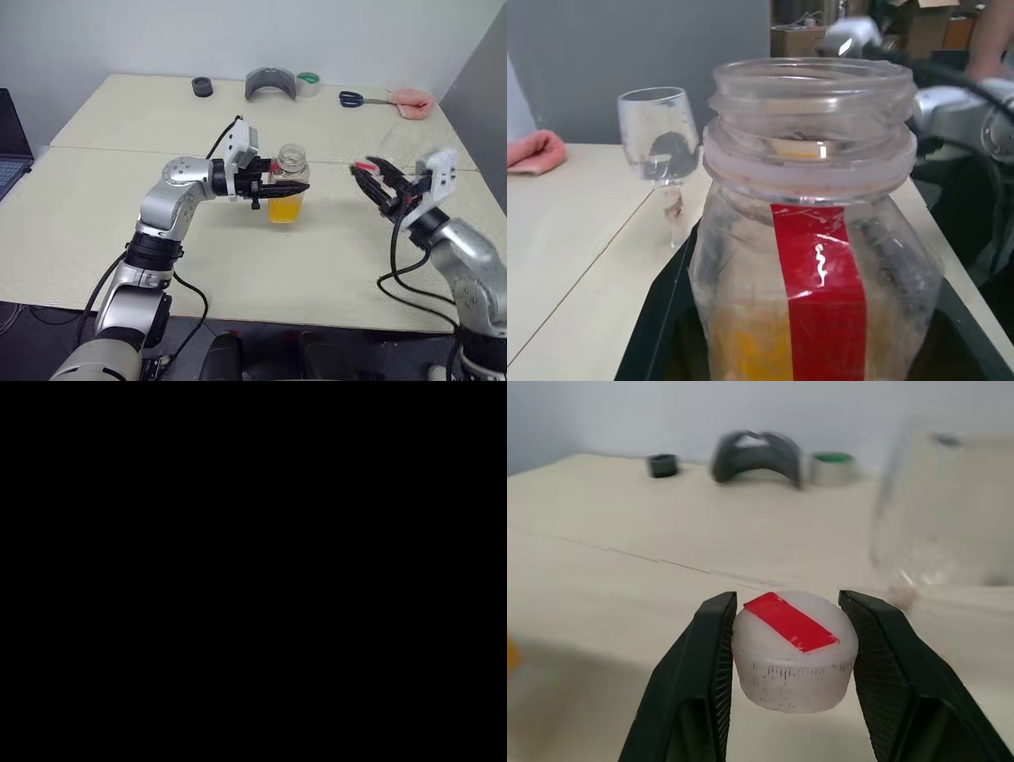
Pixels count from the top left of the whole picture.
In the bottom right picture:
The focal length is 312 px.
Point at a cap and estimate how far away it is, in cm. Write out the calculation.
Position in the image: (793, 649)
Edge pixels: (733, 652), (856, 652)
Apparent size = 856 - 733 = 123 px
Real size ≈ 3.1 cm
Depth = focal length · real size / apparent size = 312 · 3.1 / 123 = 7.9 cm
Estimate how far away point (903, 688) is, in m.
0.06
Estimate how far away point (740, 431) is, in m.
0.63
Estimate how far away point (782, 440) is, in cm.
55.1
